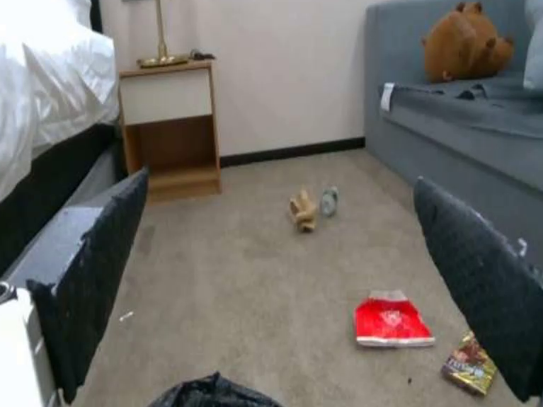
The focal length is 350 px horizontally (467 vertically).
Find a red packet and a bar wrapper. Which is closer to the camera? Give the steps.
Red packet: at (391, 323), depth ≈ 77.3 cm
Bar wrapper: at (470, 365), depth ≈ 68.9 cm
Depths: 68.9 < 77.3
Closer: bar wrapper
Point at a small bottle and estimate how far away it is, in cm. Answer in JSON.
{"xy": [330, 201], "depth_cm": 130.3}
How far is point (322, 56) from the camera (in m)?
1.848
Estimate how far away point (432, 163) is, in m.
1.284
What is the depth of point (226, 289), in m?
0.988
